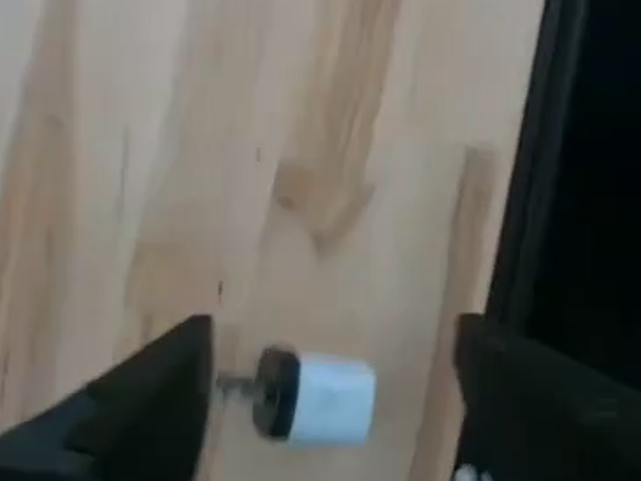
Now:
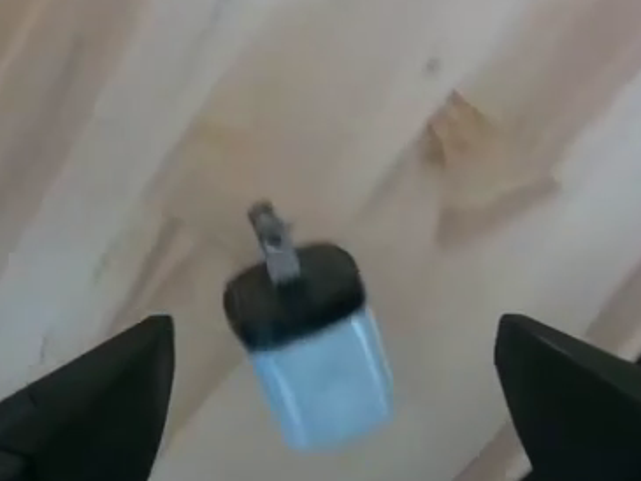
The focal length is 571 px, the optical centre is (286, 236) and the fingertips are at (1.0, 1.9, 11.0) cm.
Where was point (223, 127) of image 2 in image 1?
[154, 243]
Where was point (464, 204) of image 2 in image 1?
[323, 225]
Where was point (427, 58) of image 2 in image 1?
[255, 152]
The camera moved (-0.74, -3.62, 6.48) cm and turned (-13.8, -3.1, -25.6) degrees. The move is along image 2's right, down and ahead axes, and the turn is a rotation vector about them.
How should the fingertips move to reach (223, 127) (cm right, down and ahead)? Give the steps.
Match in image 1: (154, 243)
Lens distortion: small
Corrected for the turn = (154, 243) rotated by (13.8, 3.1, 25.6) degrees = (222, 55)
Parallax in y = 55 - 127 = -72 px
Pixels from centre = 55 - 236 = -181 px
Depth = (focal length * move down - pixels from centre * move ahead) / parallax = (571 * (-3.62) - (-181) * 6.48) / (-72) = (-2067.02 - (-1172.88)) / (-72) = -894.14 / (-72) = 12.4 cm
Right of the camera = (x - centre x) * depth / focal length = (223 - 286) * 12.4 / 571 = -1.4 cm
Down from the camera = (y - centre y) * depth / focal length = (127 - 236) * 12.4 / 571 = -2.4 cm
Offset = (right, down, depth) - fingertips = (-1.4, -2.4, 12.4) - (1.0, 1.9, 11.0) = (-2.4, -4.3, 1.4) cm
Between the fingers? no
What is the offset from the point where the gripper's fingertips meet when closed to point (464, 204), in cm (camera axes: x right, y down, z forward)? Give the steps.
Match in image 1: (323, 225)
Lens distortion: small
Corrected for the turn = (323, 225) rotated by (13.8, 3.1, 25.6) degrees = (387, 113)
Parallax in y = 113 - 204 = -91 px
Pixels from centre = 113 - 236 = -123 px
Depth = (focal length * move down - pixels from centre * move ahead) / parallax = (571 * (-3.62) - (-123) * 6.48) / (-91) = (-2067.02 - (-797.04)) / (-91) = -1269.98 / (-91) = 14.0 cm
Right of the camera = (x - centre x) * depth / focal length = (464 - 286) * 14.0 / 571 = 4.4 cm
Down from the camera = (y - centre y) * depth / focal length = (204 - 236) * 14.0 / 571 = -0.8 cm
Offset = (right, down, depth) - fingertips = (4.4, -0.8, 14.0) - (1.0, 1.9, 11.0) = (3.4, -2.7, 3.0) cm
Between the fingers? no
